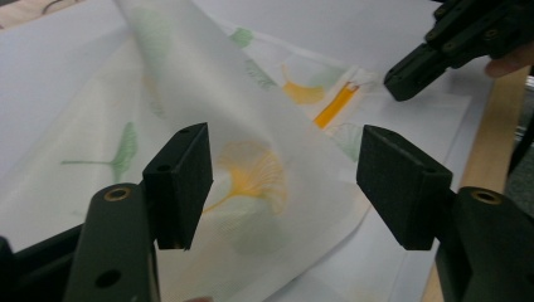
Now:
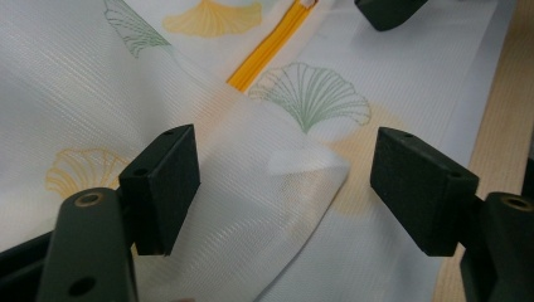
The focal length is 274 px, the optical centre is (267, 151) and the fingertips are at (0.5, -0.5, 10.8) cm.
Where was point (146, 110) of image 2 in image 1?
[269, 133]
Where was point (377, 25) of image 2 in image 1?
[397, 97]
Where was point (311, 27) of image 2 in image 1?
[354, 103]
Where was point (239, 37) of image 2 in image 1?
[310, 106]
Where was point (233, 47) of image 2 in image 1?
[307, 111]
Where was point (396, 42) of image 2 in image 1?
[407, 114]
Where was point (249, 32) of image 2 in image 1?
[316, 103]
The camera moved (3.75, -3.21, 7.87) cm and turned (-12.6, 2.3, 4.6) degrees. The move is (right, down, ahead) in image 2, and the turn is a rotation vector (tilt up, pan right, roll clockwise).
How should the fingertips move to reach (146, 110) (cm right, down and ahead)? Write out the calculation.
In image 1: (269, 133)
Lens distortion: small
With the camera's turn undone = (269, 133) rotated by (12.6, -2.3, -4.6) degrees = (254, 71)
Disparity in x = 254 - 146 = 108 px
Pixels from centre = 254 - 267 = -13 px
Depth = (focal length * move right - pixels from centre * move ahead) / disparity = (274 * 3.75 - (-13) * 7.87) / 108 = (1027.5 - (-102.31)) / 108 = 1129.81 / 108 = 10.5 cm
Right of the camera = (x - centre x) * depth / focal length = (146 - 267) * 10.5 / 274 = -4.6 cm
Down from the camera = (y - centre y) * depth / focal length = (110 - 151) * 10.5 / 274 = -1.6 cm
Offset = (right, down, depth) - fingertips = (-4.6, -1.6, 10.5) - (0.5, -0.5, 10.8) = (-5.1, -1.1, -0.3) cm
Is that point where the fingertips would close? no
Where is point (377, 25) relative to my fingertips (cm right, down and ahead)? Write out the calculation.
In image 1: (397, 97)
Lens distortion: small
With the camera's turn undone = (397, 97) rotated by (12.6, -2.3, -4.6) degrees = (385, 21)
Disparity in x = 385 - 377 = 8 px, too small to triangulate
Estimated depth ~ 12.6 cm
Right of the camera = (x - centre x) * depth / focal length = (377 - 267) * 12.6 / 274 = 5.1 cm
Down from the camera = (y - centre y) * depth / focal length = (25 - 151) * 12.6 / 274 = -5.8 cm
Offset = (right, down, depth) - fingertips = (5.1, -5.8, 12.6) - (0.5, -0.5, 10.8) = (4.6, -5.3, 1.8) cm
Is that point where the fingertips would close? no
